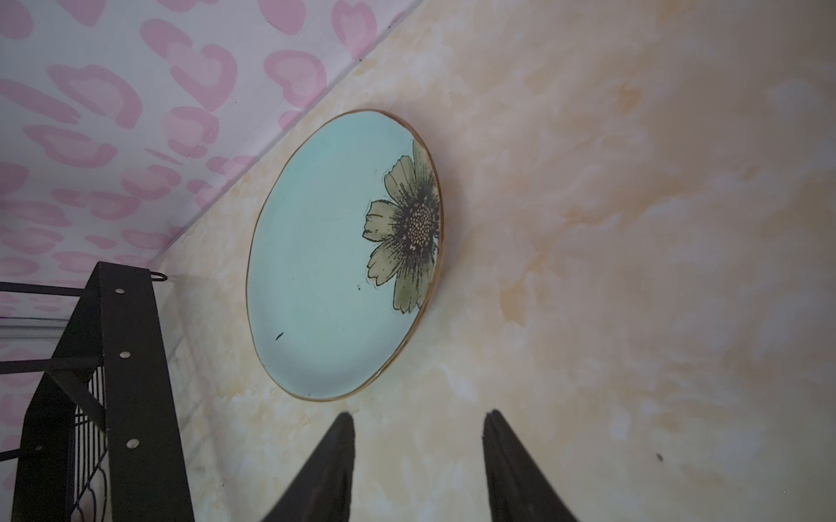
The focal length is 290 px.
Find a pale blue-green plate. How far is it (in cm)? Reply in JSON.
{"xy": [349, 227], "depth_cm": 23.7}
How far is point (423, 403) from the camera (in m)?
0.179
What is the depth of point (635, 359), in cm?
13.0
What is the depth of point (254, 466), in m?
0.247
